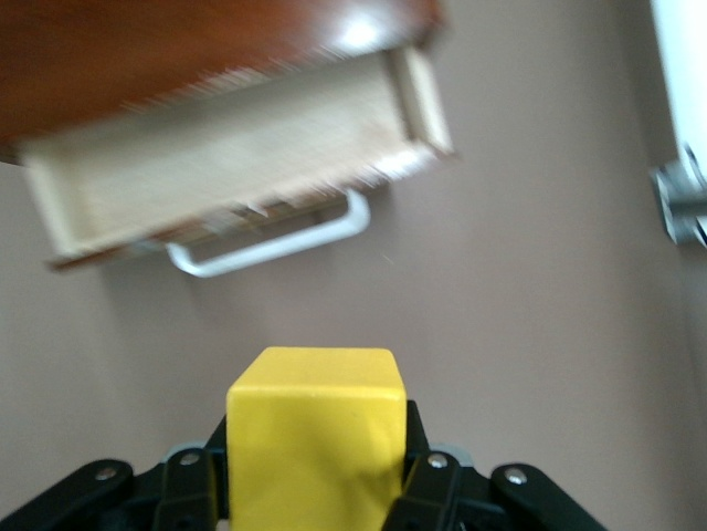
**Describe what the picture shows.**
A black gripper holds a yellow block over a plain greyish surface, with an open, empty-looking wooden drawer at the upper left and part of a shiny metallic object at the right edge.

**Find the distance between the surface at column 502, row 38 and the camera. Roughly is fine. Tell me briefly.**
The surface at column 502, row 38 sits about 53 cm away.

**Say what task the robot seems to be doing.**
It seems to be moving a yellow block, perhaps to put it in the open drawer or after taking it out.

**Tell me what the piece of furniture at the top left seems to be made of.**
It seems to be made of wood, with a glossy reddish-brown finish on top.

